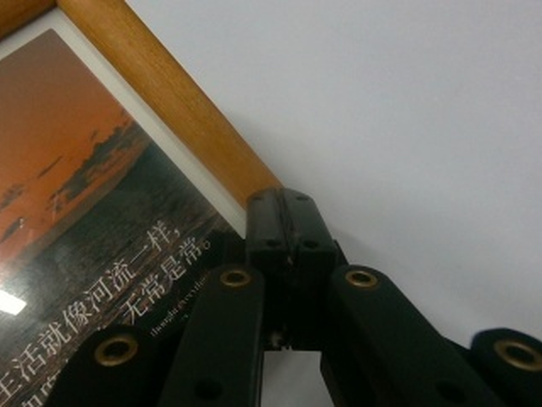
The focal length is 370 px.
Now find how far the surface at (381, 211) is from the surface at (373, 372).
Best guess: 96 millimetres.

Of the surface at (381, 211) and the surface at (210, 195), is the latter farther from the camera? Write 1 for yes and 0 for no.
0

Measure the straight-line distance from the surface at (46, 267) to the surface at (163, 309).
It's about 29 millimetres.

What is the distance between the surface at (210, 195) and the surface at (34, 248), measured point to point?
Approximately 44 millimetres.

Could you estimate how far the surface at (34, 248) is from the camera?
The depth is 80 millimetres.

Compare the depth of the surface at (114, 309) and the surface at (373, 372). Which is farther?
I think the surface at (114, 309).

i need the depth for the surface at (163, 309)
88 millimetres from the camera.

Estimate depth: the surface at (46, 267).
I'd estimate 81 millimetres.

